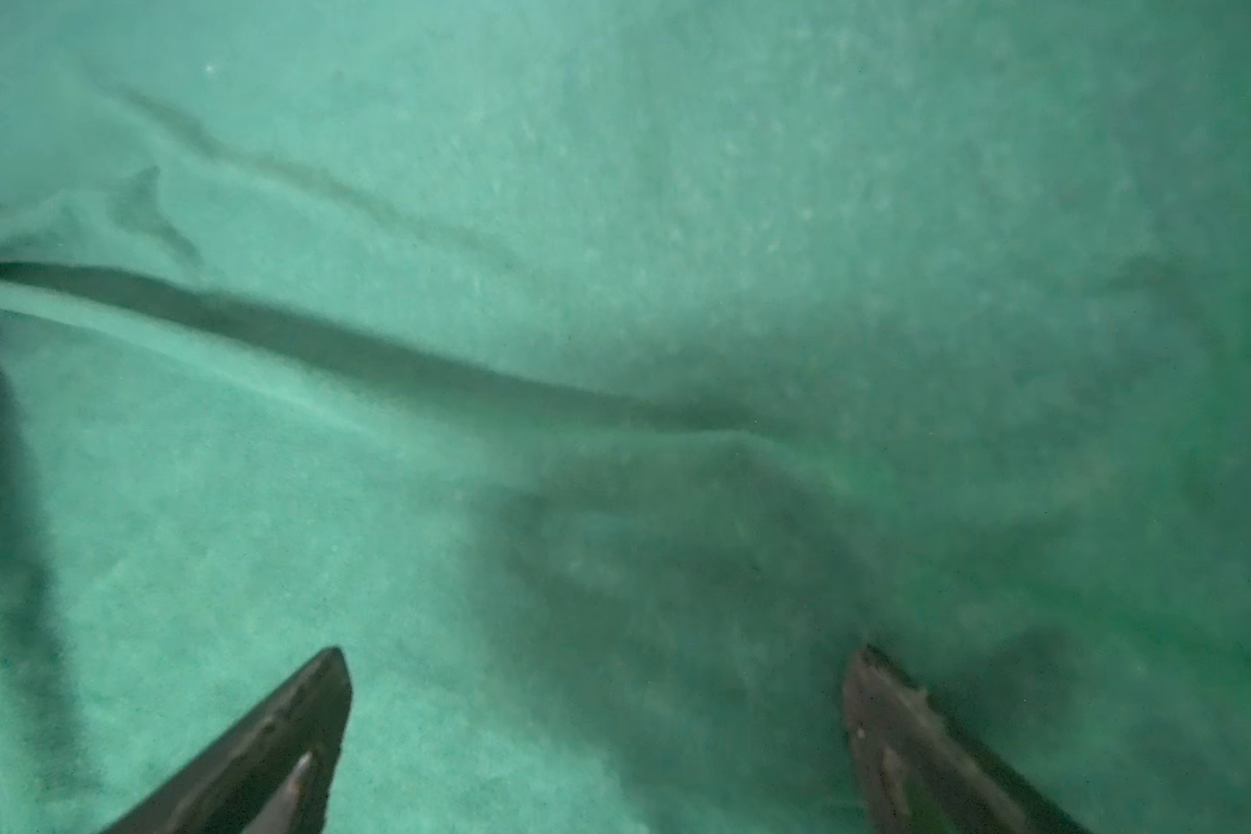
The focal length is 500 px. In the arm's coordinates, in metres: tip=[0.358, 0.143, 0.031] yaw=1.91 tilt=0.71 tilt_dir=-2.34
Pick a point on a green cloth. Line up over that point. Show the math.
Green cloth: at (584, 338)
Going straight down, the gripper lands at: (622, 663)
Error right in the image ~ -0.008 m
Error up in the image ~ 0.070 m
Image right, in the arm's axes = (cos(yaw), sin(yaw)) = (cos(1.91), sin(1.91)) = (-0.333, 0.943)
Image up, in the arm's axes = (-sin(yaw), cos(yaw)) = (-0.943, -0.333)
Move = error right * image right + error up * image up = -0.008 * (-0.333, 0.943) + 0.070 * (-0.943, -0.333) = (-0.063, -0.031) m
New position = tip + move = (0.358, 0.143) + (-0.063, -0.031) = (0.295, 0.112) m
Length of the move = sqrt((-0.063)**2 + (-0.031)**2) = 0.070 m
Already lined up (within 0.02 m)? 0.070 >= 0.02, so no
